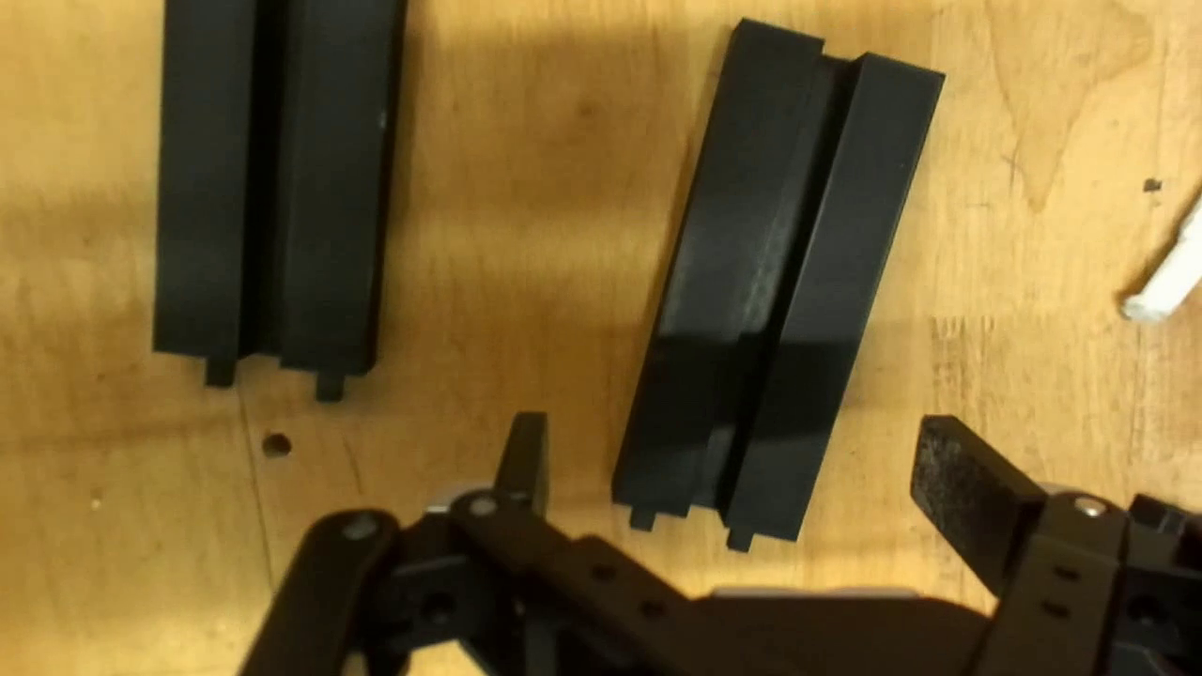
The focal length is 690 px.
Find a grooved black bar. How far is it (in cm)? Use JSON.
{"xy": [895, 95], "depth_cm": 20.4}
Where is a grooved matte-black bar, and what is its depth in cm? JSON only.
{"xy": [820, 118], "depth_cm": 21.2}
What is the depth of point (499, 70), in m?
0.214
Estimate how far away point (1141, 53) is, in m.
0.220
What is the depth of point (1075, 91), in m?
0.222
